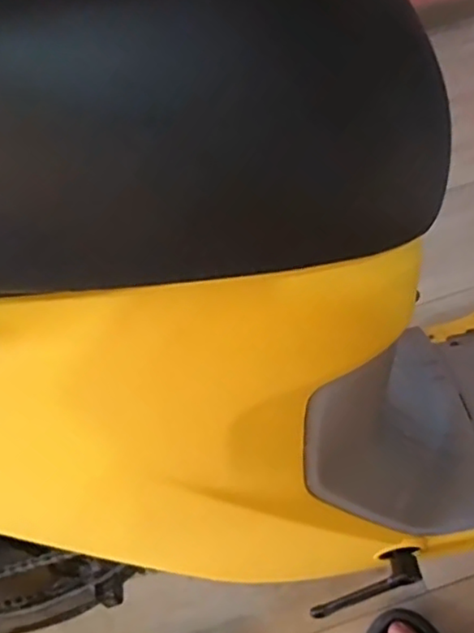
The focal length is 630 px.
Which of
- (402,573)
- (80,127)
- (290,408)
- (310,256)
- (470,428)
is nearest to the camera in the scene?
(80,127)

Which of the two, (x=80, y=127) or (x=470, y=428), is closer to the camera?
(x=80, y=127)

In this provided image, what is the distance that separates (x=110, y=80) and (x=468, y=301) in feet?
2.760

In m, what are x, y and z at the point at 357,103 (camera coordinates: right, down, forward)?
(0.057, -0.100, 0.299)

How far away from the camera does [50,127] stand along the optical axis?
0.283m

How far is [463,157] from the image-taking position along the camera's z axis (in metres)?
1.215

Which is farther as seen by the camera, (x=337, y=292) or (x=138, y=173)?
(x=337, y=292)

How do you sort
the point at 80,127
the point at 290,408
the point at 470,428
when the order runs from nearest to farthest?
the point at 80,127
the point at 290,408
the point at 470,428

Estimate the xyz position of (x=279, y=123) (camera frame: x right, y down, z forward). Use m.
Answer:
(0.020, -0.089, 0.298)

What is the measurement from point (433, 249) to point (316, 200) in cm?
77.7

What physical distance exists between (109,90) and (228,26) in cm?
5.9

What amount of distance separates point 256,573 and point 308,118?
437mm

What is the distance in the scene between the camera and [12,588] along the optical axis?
0.701 m

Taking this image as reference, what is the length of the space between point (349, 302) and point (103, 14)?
0.177 metres

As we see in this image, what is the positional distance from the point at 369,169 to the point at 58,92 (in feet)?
0.476

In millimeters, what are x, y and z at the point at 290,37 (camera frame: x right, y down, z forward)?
(24, -122, 282)

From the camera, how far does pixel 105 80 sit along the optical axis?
28.3cm

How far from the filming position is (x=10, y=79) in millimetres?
271

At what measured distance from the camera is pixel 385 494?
1.666ft

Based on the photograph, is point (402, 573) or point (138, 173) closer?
point (138, 173)

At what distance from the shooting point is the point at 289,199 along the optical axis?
1.014 ft

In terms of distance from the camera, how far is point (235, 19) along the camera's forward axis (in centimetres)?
27.8

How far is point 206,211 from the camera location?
30.8cm
